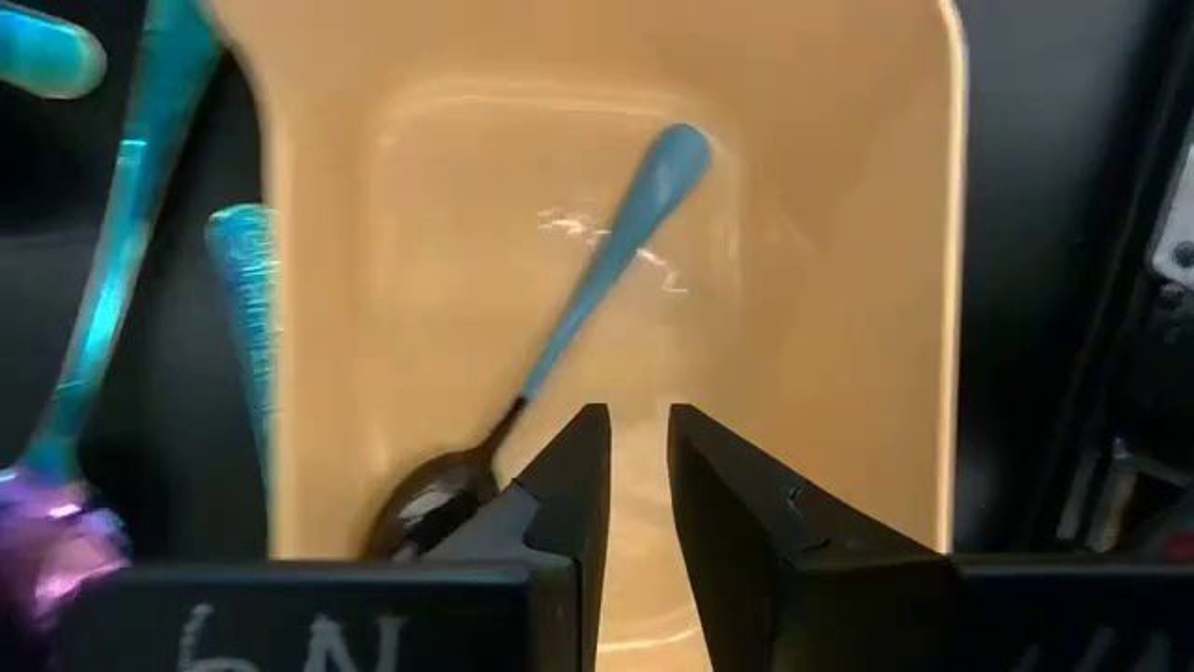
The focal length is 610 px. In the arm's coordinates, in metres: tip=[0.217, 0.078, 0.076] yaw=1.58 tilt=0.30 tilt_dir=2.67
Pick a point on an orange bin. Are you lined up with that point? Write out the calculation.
Orange bin: at (877, 280)
Spot straight below the gripper: (587, 362)
Offset right in the picture ≈ 0.069 m
Offset up in the picture ≈ 0.026 m
Picture right, in the arm's axes = (cos(yaw), sin(yaw)) = (cos(1.58), sin(1.58)) = (-0.009, 1.000)
Picture up, in the arm's axes = (-sin(yaw), cos(yaw)) = (-1.000, -0.009)
Move = offset right · picture right + offset up · picture up = 0.069 · (-0.009, 1.000) + 0.026 · (-1.000, -0.009) = (-0.027, 0.069) m
Target = tip + move = (0.217, 0.078) + (-0.027, 0.069) = (0.190, 0.147) m
Distance to move = √((-0.027)² + 0.069²) = 0.074 m
Lined up (within 0.02 m)? 0.074 ≥ 0.02, so no
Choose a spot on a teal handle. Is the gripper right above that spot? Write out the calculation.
Teal handle: at (581, 318)
Spot straight below the gripper: (587, 362)
Offset right in the picture ≈ -0.002 m
Offset up in the picture ≈ 0.014 m
Picture right, in the arm's axes = (cos(yaw), sin(yaw)) = (cos(1.58), sin(1.58)) = (-0.009, 1.000)
Picture up, in the arm's axes = (-sin(yaw), cos(yaw)) = (-1.000, -0.009)
Move = offset right · picture right + offset up · picture up = -0.002 · (-0.009, 1.000) + 0.014 · (-1.000, -0.009) = (-0.014, -0.002) m
Target = tip + move = (0.217, 0.078) + (-0.014, -0.002) = (0.203, 0.076) m
Distance to move = √((-0.014)² + (-0.002)²) = 0.014 m
Lined up (within 0.02 m)? 0.014 < 0.02, so yes
